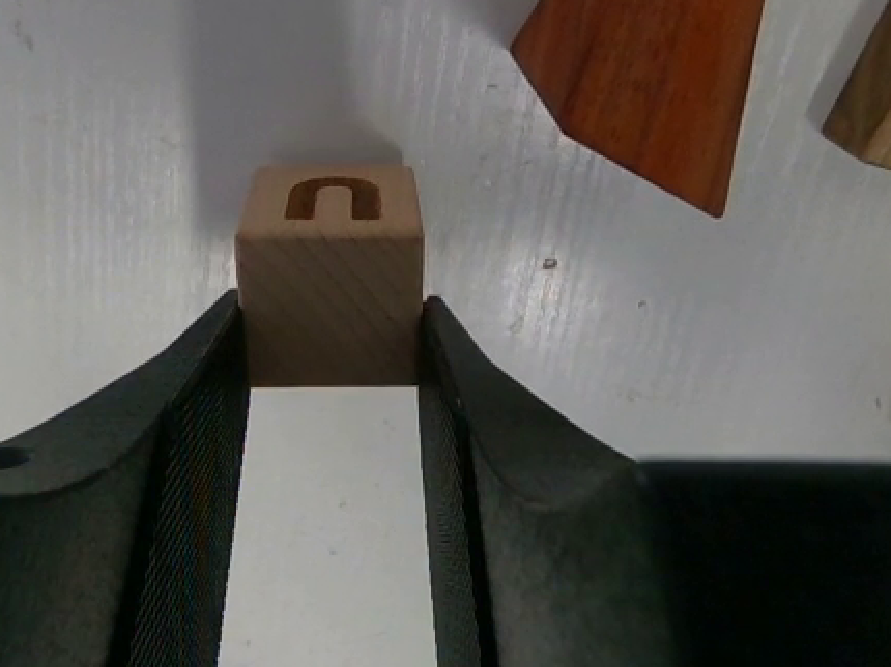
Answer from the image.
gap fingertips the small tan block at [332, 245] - 2.6 cm
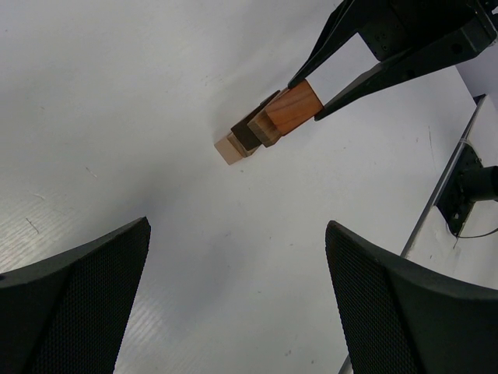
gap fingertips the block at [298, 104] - 14.6 cm
